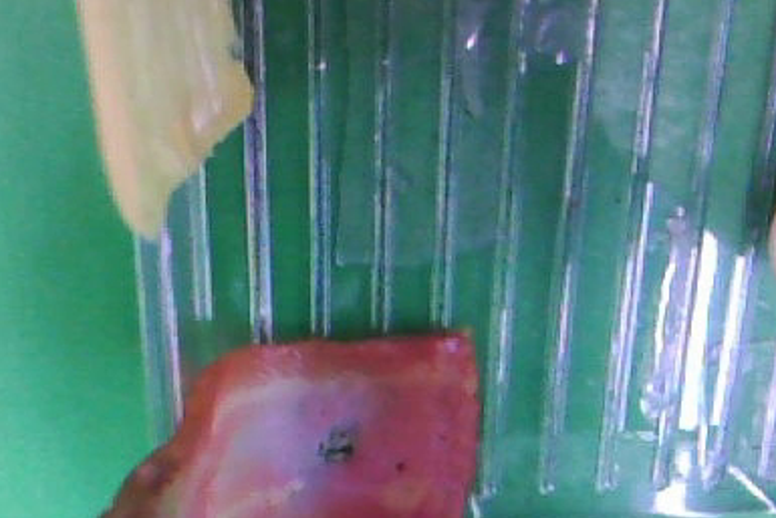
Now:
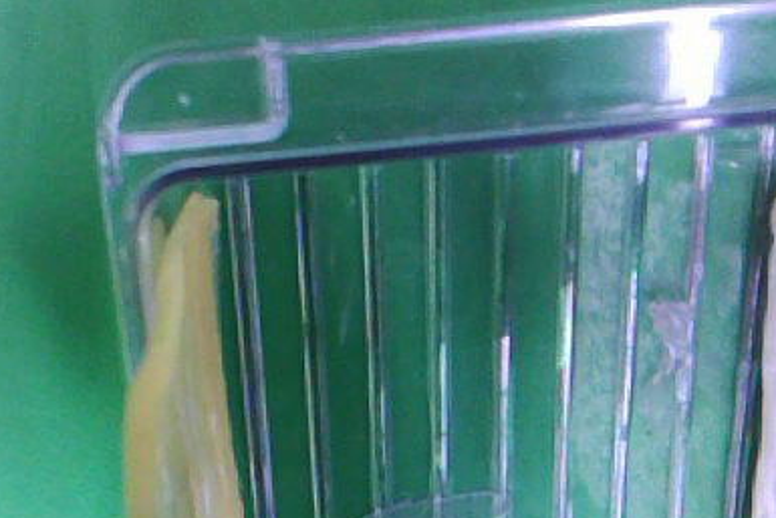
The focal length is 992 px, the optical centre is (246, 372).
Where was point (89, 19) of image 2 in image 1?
out of view
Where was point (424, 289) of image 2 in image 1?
out of view
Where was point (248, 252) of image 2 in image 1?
out of view
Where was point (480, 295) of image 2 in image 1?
out of view
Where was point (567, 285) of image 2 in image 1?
out of view
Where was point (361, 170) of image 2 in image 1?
out of view
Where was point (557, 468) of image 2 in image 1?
out of view
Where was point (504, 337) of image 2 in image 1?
out of view
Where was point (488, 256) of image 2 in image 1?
out of view
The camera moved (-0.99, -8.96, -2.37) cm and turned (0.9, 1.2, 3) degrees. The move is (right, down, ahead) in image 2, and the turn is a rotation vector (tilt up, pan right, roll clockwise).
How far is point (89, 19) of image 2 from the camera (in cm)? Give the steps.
In image 1: out of view, so can't triangulate
Depth ≈ 15.1 cm
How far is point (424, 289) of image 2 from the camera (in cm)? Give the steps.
In image 1: out of view, so can't triangulate
Depth ≈ 17.0 cm
